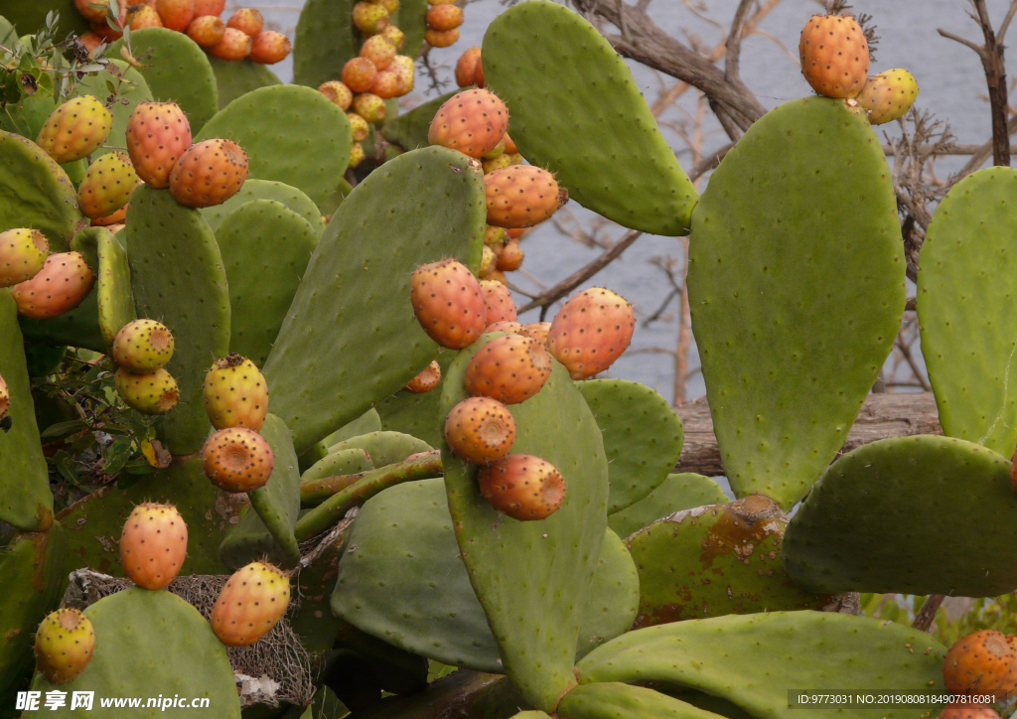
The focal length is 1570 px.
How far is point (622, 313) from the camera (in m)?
1.217
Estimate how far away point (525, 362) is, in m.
1.137
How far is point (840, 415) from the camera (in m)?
1.394
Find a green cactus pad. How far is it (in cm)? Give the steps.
Location: (765, 277)
Opposite edges: (774, 500), (813, 96)
Span in pixels = √((813 - 774)² + (500 - 96)²) = 406 px
Real span ≈ 35.9 cm
Depth = focal length · real span / span in pixels = 1570 · 35.9 / 406 = 138.8 cm
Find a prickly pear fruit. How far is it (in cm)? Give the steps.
Location: (591, 332)
Opposite edges: (563, 364), (621, 297)
Span in pixels = √((621 - 563)² + (364 - 297)²) = 89 px
Real span ≈ 6.8 cm
Depth = focal length · real span / span in pixels = 1570 · 6.8 / 89 = 120.0 cm
